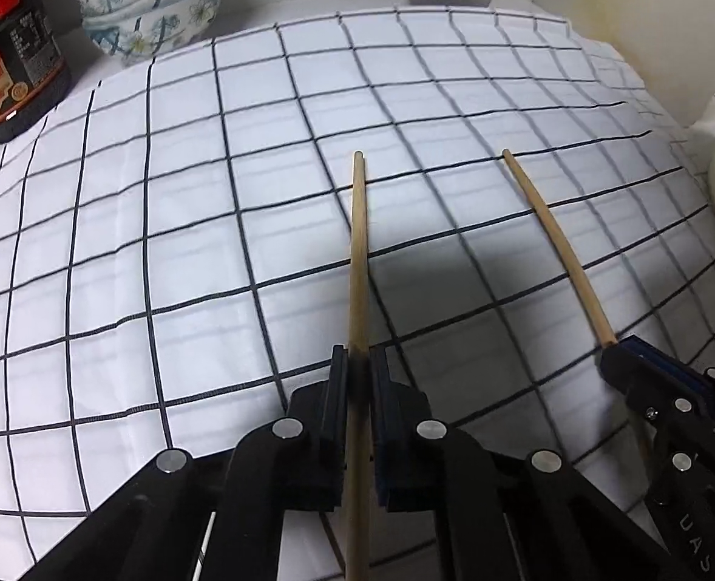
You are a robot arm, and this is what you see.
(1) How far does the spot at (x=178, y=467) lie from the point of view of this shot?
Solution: 65 millimetres
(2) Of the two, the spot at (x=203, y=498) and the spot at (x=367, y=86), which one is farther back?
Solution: The spot at (x=367, y=86)
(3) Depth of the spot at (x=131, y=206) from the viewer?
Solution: 162 millimetres
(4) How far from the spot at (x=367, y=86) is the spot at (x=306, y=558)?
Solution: 248 millimetres
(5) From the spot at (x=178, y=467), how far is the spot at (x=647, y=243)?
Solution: 249 millimetres
